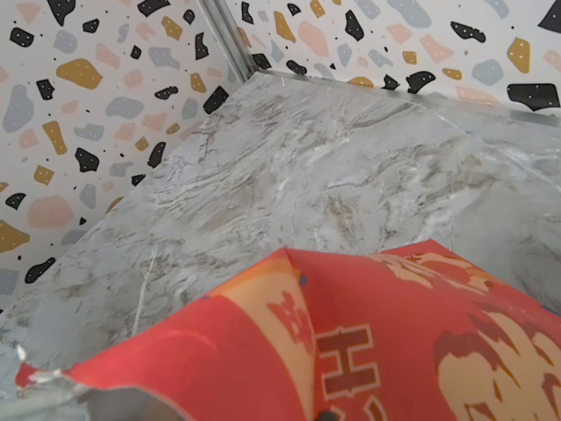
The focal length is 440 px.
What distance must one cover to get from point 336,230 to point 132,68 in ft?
1.52

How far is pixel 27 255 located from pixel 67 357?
0.824 ft

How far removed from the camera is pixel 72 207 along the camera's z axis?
743 millimetres

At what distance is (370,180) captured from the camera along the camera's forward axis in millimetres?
514

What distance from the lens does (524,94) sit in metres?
0.49

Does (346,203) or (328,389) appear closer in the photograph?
(328,389)

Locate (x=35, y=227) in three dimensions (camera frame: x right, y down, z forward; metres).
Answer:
(-0.376, 0.022, 0.716)

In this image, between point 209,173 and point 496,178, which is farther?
point 209,173

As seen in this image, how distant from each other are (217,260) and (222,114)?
30.7cm

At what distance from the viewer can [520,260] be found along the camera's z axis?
375 millimetres

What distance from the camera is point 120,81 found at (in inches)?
28.88

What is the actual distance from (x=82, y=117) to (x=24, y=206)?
0.15 metres

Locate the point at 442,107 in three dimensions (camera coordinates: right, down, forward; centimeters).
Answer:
(20.6, -12.4, 54.3)

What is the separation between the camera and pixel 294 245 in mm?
498

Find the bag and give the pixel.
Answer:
[540, 408]

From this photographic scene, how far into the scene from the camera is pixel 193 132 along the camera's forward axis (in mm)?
840

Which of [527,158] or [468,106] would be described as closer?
[527,158]

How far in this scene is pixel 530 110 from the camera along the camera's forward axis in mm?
501
